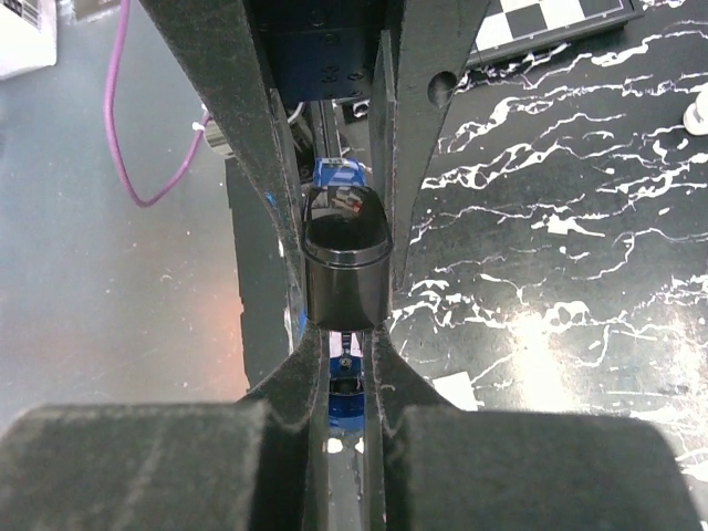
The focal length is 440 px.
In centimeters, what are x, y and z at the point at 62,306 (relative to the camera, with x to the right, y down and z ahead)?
(-36.2, 4.6, 53.2)

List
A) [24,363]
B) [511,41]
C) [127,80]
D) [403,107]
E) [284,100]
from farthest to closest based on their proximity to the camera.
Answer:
[127,80]
[24,363]
[511,41]
[284,100]
[403,107]

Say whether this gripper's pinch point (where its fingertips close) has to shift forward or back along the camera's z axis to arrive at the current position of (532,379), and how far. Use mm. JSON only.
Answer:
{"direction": "forward", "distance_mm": 242}

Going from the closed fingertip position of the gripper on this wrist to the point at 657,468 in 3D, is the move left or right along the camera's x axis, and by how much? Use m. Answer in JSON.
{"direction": "right", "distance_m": 0.023}

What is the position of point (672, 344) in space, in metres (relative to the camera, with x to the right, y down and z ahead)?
(0.275, 0.065, 0.371)

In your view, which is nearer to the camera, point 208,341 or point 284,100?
point 284,100

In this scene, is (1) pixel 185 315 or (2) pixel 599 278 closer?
(2) pixel 599 278

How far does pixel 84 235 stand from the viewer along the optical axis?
1.797ft

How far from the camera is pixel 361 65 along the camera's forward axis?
0.152 m

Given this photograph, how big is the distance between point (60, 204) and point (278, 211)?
0.570 metres

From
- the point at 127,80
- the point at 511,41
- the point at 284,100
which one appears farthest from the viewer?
the point at 127,80

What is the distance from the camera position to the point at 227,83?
0.108 m

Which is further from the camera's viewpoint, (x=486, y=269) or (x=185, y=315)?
(x=185, y=315)

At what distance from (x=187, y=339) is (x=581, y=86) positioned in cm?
49.6

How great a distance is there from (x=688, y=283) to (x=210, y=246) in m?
0.478

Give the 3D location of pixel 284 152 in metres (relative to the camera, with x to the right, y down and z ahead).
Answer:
(-0.021, -0.035, 0.128)

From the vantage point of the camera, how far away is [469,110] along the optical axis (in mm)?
461

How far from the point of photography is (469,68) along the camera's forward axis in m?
0.462

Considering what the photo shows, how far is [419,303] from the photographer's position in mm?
430

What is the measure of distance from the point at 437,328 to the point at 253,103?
0.340 metres

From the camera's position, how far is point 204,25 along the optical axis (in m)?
0.095

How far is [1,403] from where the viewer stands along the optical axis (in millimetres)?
523

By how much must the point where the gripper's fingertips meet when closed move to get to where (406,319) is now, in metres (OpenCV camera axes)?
(0.053, 0.029, 0.280)

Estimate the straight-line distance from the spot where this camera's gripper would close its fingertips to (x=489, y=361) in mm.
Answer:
291

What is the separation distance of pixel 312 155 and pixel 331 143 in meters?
0.025

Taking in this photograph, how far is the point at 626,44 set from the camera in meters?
0.437

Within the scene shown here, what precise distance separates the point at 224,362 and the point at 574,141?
427 mm
